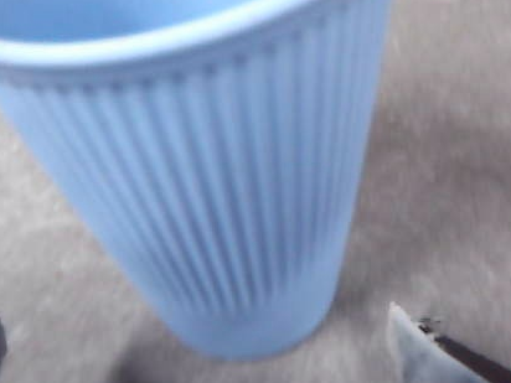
Distance of the cup seen at <192, 161> from the gripper fingertips? Roughly is fine. Spell it out.
Sixty-one millimetres
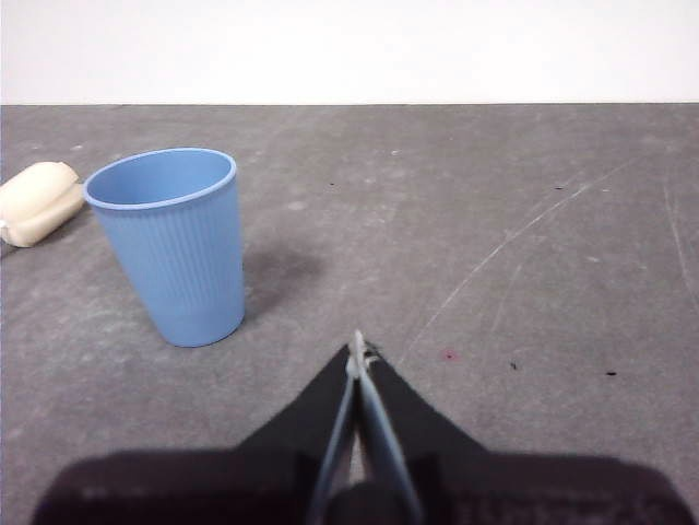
Distance of the pale curved scratch seen at <475, 270> from the gripper fingertips? Roughly is fine. Spell it out.
Two hundred forty-nine millimetres
